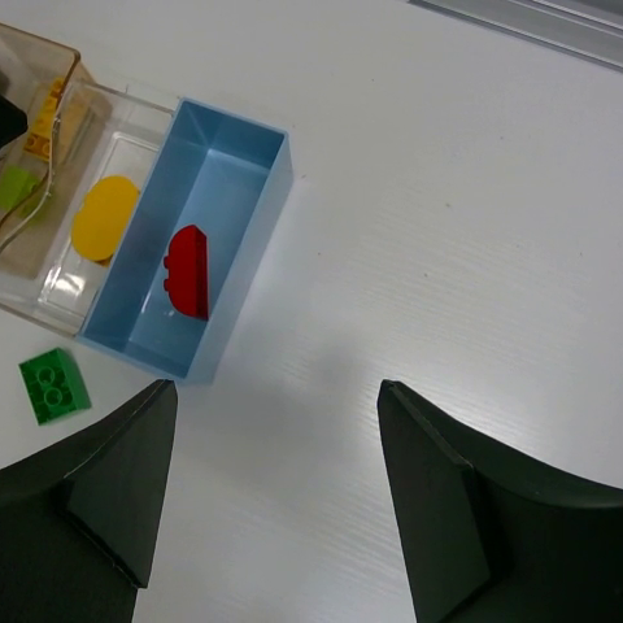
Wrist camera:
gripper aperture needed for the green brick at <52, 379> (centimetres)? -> 3.6 centimetres
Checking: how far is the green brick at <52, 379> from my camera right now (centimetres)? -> 35.9 centimetres
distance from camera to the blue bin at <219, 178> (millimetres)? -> 384 millimetres
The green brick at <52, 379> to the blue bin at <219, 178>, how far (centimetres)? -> 19.0 centimetres
